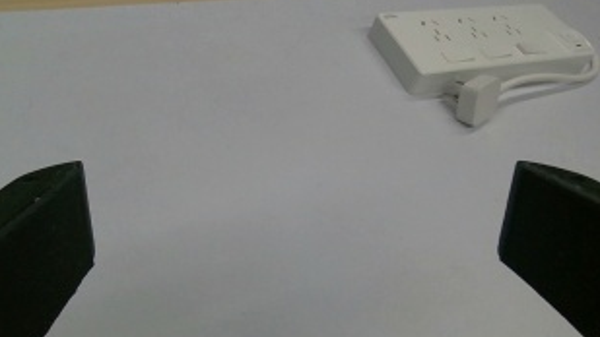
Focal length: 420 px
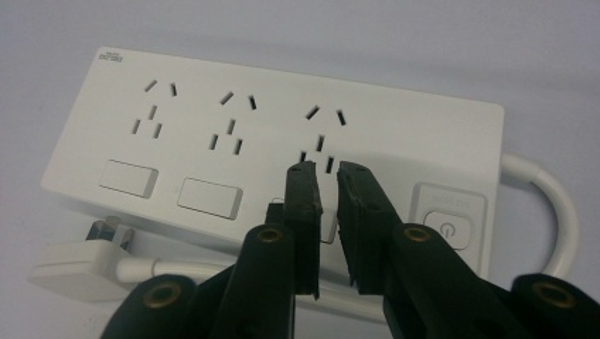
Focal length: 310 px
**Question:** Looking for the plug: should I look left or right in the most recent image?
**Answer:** Left.

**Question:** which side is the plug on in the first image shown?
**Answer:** Right.

